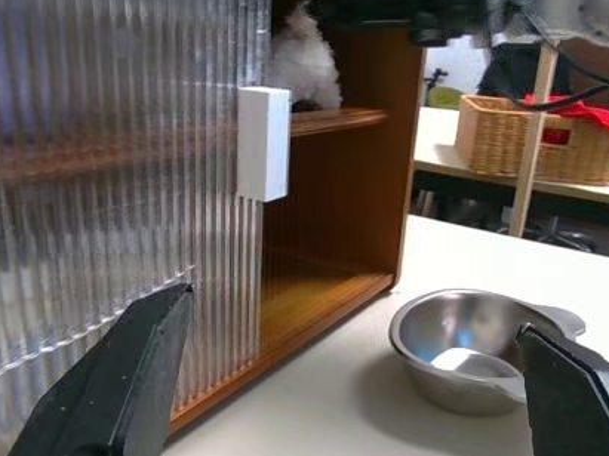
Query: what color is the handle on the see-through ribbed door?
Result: the handle is white.
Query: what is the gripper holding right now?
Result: nothing, its jaws are open
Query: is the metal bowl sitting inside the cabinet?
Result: no, it's outside on the white surface
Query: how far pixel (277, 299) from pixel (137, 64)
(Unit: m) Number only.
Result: 0.252
